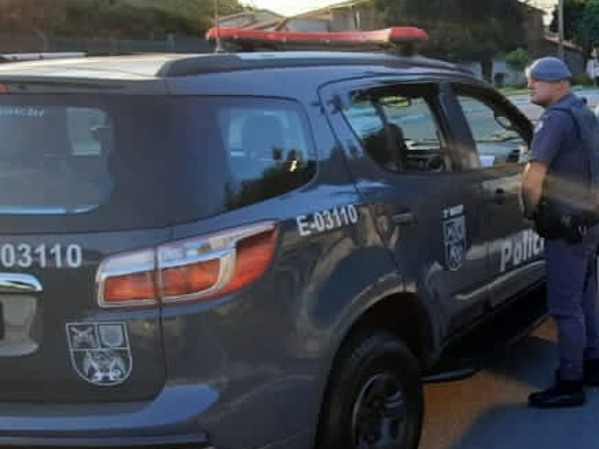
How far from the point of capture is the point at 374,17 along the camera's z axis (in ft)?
198

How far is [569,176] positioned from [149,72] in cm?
231

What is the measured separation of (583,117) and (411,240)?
1355 mm

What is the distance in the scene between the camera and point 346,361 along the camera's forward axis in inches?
148

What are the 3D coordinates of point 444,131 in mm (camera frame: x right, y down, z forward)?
(717, -458, 4882)

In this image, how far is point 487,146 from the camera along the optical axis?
5391mm

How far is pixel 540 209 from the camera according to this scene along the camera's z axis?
4.85 m

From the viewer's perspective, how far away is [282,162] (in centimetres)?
364

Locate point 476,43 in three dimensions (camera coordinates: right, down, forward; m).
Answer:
(10.22, -10.41, 57.24)

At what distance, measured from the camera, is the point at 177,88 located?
339 centimetres

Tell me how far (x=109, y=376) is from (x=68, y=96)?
37.3 inches

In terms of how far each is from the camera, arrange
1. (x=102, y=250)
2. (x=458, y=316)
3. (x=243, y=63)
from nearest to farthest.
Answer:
(x=102, y=250) → (x=243, y=63) → (x=458, y=316)

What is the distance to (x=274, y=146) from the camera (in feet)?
12.0

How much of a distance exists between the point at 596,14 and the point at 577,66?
16.6 feet

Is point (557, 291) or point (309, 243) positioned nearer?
point (309, 243)

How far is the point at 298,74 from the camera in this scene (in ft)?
13.1

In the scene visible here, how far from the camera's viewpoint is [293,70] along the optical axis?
398 centimetres

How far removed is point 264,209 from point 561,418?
92.7 inches

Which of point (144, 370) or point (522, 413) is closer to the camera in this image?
point (144, 370)

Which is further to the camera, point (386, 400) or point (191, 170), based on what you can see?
point (386, 400)

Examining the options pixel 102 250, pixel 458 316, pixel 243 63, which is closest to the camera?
pixel 102 250

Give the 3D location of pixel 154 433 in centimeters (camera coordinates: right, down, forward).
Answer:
(-44, 65, 313)

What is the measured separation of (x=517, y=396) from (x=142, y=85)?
9.63 ft
